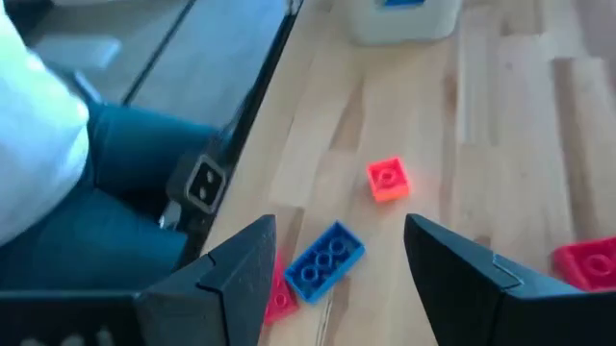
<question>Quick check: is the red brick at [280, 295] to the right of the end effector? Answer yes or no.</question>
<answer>no</answer>
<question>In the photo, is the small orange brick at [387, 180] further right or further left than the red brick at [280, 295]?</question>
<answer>right</answer>
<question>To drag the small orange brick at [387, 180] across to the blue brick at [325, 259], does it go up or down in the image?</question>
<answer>down</answer>
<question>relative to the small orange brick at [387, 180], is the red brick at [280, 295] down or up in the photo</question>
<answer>down</answer>
